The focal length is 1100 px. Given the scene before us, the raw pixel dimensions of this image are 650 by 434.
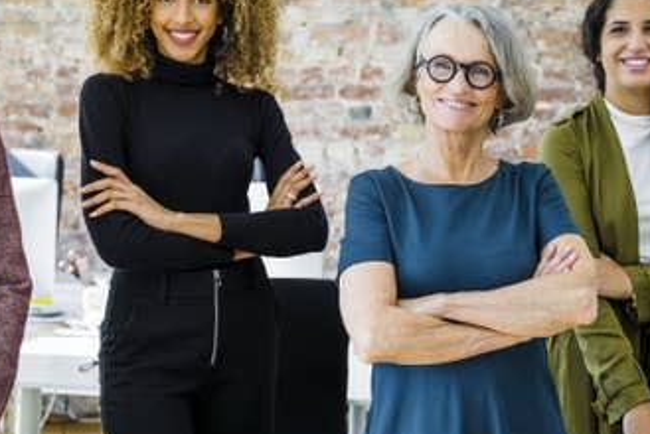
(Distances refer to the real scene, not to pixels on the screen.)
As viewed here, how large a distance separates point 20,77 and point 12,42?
20 cm

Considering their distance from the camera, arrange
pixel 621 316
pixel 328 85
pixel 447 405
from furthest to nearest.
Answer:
pixel 328 85 → pixel 621 316 → pixel 447 405

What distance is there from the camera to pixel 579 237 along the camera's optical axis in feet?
5.97

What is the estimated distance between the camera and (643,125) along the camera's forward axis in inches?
89.9

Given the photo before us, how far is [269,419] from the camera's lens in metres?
2.25

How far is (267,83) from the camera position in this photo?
96.5 inches

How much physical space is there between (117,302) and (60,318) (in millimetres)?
1782

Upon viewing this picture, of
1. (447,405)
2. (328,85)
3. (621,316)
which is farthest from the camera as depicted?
(328,85)

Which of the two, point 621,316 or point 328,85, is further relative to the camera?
point 328,85

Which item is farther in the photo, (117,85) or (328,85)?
(328,85)

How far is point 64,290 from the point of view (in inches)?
170

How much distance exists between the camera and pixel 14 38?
20.6ft

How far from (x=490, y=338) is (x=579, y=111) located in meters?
0.79

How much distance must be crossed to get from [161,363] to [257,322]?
21 cm

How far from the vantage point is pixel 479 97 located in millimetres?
1827

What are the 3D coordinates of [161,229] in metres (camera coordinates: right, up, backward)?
(-0.31, -0.03, -2.13)

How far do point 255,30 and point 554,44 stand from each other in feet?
12.2

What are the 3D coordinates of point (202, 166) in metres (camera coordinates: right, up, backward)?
(-0.25, 0.10, -2.26)

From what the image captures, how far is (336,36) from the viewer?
236 inches

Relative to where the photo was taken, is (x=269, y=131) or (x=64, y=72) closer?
(x=269, y=131)

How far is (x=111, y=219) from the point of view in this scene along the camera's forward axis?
2128mm

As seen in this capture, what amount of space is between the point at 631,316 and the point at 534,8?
152 inches

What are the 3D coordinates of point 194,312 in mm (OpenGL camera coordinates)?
(-251, -186, -2156)
